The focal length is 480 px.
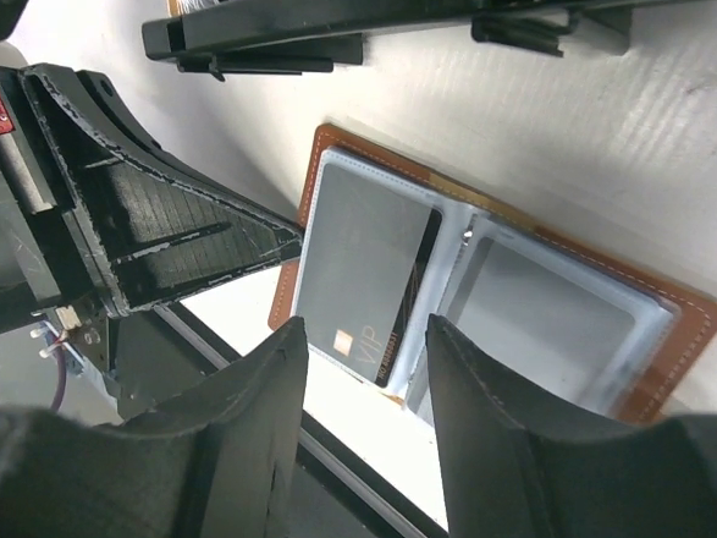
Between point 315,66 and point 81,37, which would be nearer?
point 315,66

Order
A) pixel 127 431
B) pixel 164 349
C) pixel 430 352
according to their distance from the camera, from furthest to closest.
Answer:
pixel 164 349 > pixel 430 352 > pixel 127 431

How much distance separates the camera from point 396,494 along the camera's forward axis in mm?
242

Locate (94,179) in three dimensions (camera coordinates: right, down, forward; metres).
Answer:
(-0.103, -0.035, 0.187)

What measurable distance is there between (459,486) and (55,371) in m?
0.532

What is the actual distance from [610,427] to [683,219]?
0.096m

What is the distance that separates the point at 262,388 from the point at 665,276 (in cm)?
12.3

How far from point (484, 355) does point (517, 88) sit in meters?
0.091

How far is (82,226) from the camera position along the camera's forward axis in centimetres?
18.6

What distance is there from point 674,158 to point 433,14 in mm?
91

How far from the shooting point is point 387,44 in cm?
17.4

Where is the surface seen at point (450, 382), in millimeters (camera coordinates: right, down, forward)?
(21, 26, 107)

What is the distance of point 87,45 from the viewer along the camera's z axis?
0.301m

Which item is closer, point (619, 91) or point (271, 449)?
point (271, 449)

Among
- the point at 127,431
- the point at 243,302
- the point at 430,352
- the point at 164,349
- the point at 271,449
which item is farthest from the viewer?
the point at 164,349

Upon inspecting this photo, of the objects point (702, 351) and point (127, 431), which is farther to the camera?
point (702, 351)

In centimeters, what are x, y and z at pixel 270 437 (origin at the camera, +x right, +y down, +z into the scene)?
(-1.7, 3.3, 9.5)

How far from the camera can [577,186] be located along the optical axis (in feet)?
0.486

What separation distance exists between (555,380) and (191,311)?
229mm

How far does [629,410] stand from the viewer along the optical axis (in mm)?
153

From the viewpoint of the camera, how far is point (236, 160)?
24.5 cm

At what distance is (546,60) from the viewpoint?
0.143 meters

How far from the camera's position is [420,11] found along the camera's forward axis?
83 mm
